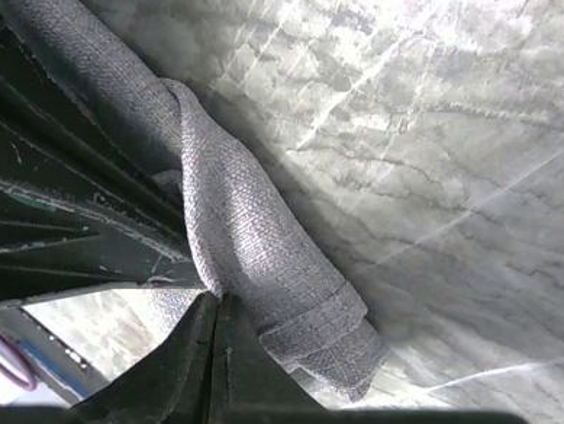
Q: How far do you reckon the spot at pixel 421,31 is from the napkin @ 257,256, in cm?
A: 6.1 centimetres
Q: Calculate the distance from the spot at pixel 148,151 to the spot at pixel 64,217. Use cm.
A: 3.0 centimetres
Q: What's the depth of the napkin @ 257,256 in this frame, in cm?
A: 13.5 centimetres
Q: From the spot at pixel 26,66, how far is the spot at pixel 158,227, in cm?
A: 4.6 centimetres
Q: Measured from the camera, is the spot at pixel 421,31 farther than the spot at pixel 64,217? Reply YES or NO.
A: NO
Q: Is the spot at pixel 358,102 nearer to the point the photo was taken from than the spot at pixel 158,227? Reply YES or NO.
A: YES
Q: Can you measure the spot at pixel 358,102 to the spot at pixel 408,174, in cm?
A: 1.8 centimetres
